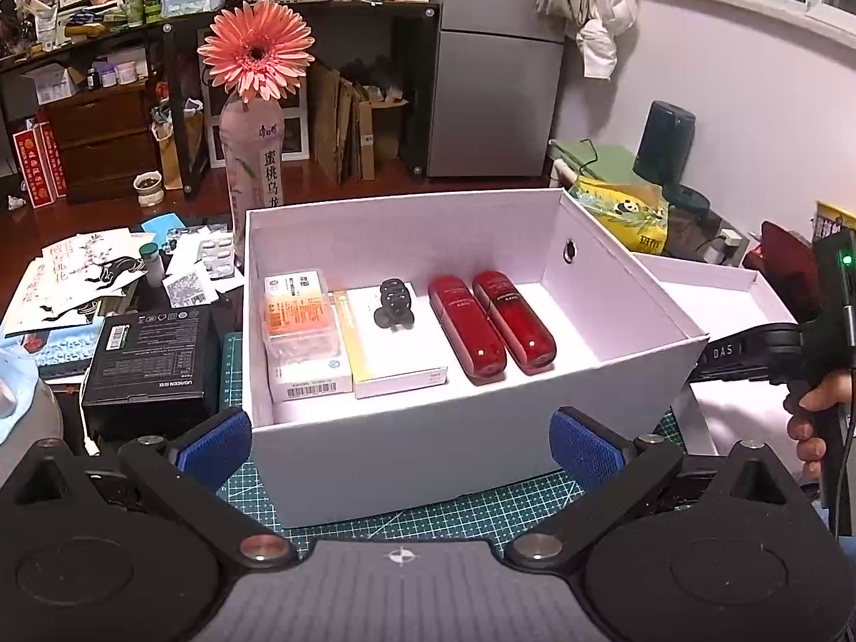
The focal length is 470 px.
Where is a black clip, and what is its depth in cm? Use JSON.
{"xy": [395, 304], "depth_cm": 36.9}
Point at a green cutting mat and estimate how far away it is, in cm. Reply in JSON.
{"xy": [458, 507], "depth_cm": 28.1}
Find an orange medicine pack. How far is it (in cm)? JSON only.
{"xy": [301, 329], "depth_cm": 33.2}
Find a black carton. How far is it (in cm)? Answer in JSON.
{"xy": [151, 360], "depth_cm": 30.8}
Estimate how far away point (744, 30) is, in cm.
78.7
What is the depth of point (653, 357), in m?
0.246
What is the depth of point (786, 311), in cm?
40.9
